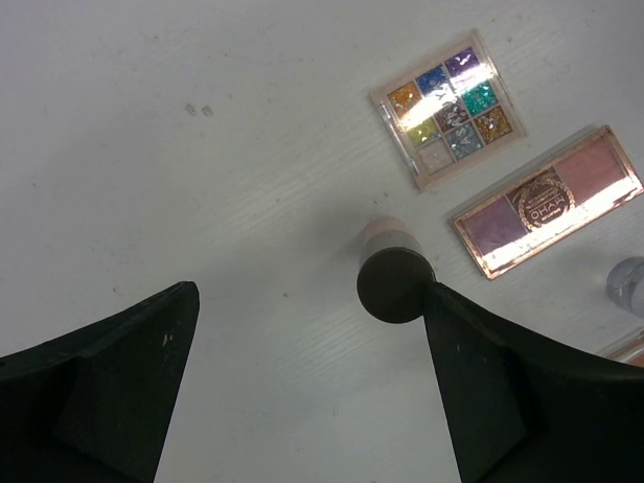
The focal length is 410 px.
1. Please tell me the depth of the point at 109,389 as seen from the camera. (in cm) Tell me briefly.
Looks like 8.9 centimeters.
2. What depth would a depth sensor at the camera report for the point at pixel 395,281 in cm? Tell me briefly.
15.3 centimeters from the camera.
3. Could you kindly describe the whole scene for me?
The photo looks down on a pale surface with several cosmetic items gathered towards the right side, including a square palette of glittery colours and a longer compact with pinkish and purplish shades. A small upright container with a round dark top stands near the middle, and part of a clear or greyish item shows at the right edge. Two black gripper fingers reach in from the bottom.
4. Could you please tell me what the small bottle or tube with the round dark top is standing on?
It is standing on a pale, light grey surface.
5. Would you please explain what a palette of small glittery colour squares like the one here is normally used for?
It is normally used as makeup, for adding colour and sparkle to the eyelids.
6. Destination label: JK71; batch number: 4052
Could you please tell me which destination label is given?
The destination label is JK71.
